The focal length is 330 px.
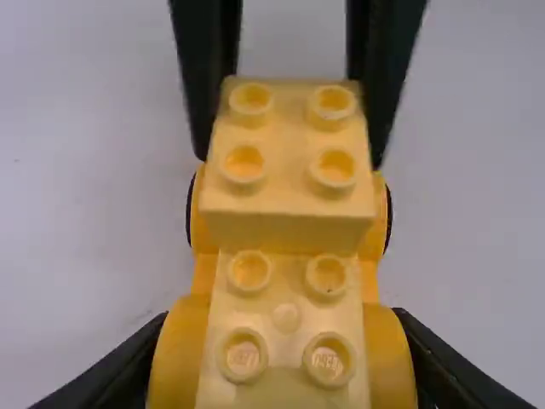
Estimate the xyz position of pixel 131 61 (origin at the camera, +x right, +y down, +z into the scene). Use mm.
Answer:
(-79, -78, 175)

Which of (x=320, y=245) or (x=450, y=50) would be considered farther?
(x=450, y=50)

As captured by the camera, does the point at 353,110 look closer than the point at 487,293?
Yes

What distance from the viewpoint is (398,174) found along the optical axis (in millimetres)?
141

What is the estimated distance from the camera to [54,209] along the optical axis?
0.409ft

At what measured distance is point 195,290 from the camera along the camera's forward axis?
0.086 metres

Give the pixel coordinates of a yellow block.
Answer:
(288,145)

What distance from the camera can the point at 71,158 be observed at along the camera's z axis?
0.138m

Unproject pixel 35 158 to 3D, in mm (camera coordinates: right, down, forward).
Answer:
(-102, -20, 137)

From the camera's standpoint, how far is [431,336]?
0.072 meters

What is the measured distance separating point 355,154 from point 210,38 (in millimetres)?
37

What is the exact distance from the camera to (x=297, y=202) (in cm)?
6.3

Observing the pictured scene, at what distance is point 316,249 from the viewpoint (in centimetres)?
7.1

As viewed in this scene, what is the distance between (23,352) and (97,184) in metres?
0.062

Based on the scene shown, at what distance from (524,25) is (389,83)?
0.216 meters

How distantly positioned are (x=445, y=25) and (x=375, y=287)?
0.199 metres

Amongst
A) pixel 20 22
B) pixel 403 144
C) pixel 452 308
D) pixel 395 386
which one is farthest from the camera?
pixel 20 22

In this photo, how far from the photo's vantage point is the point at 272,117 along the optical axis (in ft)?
0.239
